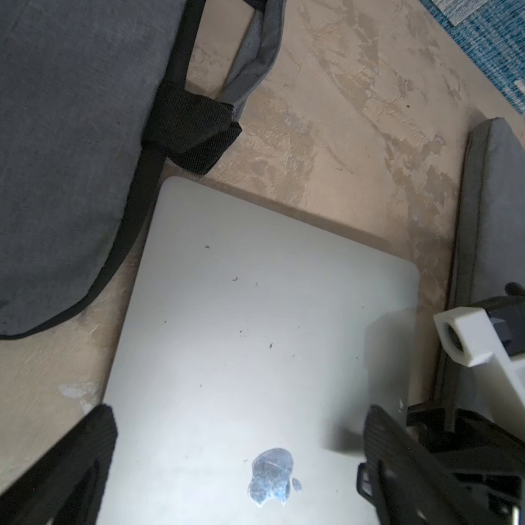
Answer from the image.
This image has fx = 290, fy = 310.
How far sideways must you move the gripper to be aligned with the bag at (17,112)? Reply in plain English. The off-center distance of the bag at (17,112) from the gripper centerline is 10.3 cm to the left.
Hey, is the silver laptop at (265,343) within 6 cm of your fingertips right now? Write 1 for yes and 0 for no. 0
How much more forward travel do the fingers need to be level with the bag at (17,112)? Reply in plain English. The forward offset of the bag at (17,112) from the gripper's fingertips along the gripper's axis is 8.5 cm.
